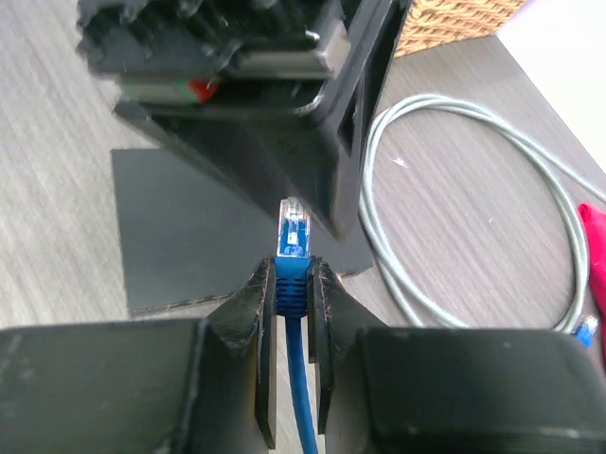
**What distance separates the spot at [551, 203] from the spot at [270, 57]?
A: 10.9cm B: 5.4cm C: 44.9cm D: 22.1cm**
C

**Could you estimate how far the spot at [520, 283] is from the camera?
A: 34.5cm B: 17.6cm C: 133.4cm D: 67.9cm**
A

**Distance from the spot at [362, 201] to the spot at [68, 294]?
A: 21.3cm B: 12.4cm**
A

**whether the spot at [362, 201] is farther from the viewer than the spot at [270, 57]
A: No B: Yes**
B

